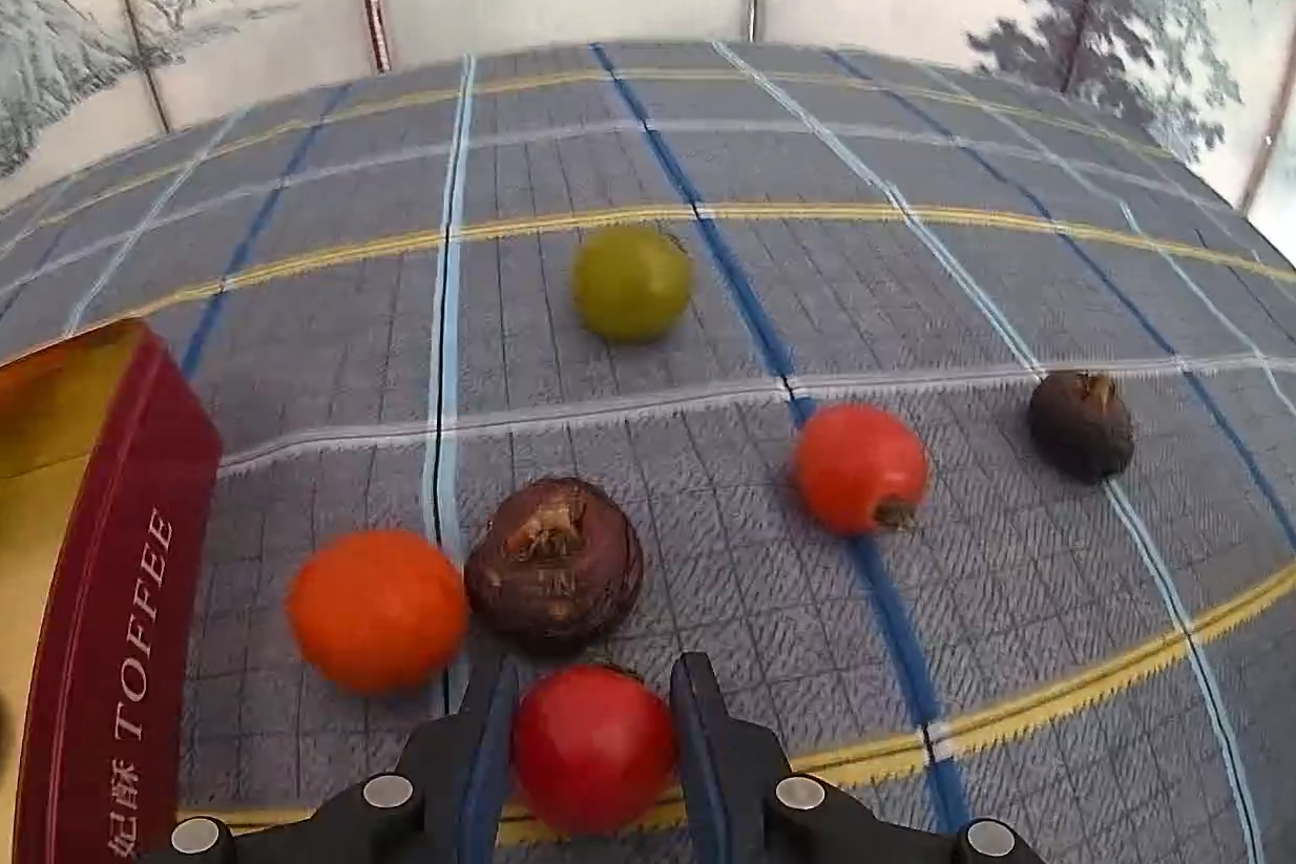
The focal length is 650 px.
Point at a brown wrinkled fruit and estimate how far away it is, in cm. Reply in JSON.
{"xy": [554, 568], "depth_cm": 13.0}
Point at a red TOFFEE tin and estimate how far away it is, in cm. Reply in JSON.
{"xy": [105, 631], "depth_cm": 10.8}
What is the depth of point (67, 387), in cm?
16.0
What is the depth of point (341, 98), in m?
0.403
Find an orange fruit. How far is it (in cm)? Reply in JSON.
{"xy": [378, 610], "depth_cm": 12.0}
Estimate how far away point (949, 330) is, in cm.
20.4
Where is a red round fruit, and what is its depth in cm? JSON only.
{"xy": [593, 749], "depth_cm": 10.4}
